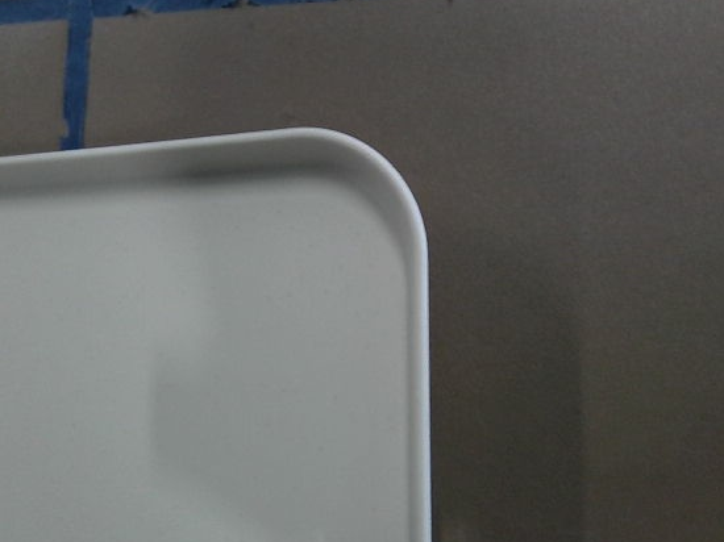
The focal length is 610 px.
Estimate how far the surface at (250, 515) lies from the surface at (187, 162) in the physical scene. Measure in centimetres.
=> 10
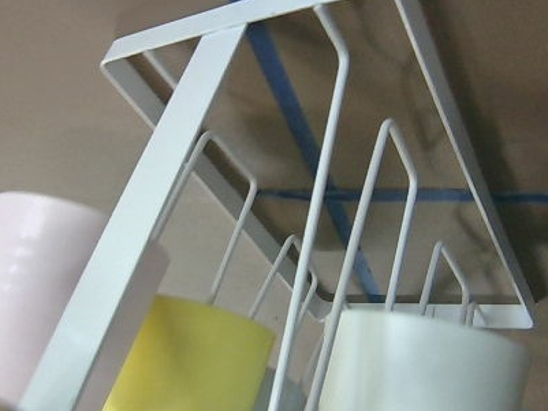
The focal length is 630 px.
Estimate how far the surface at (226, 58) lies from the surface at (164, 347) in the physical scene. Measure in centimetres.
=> 12
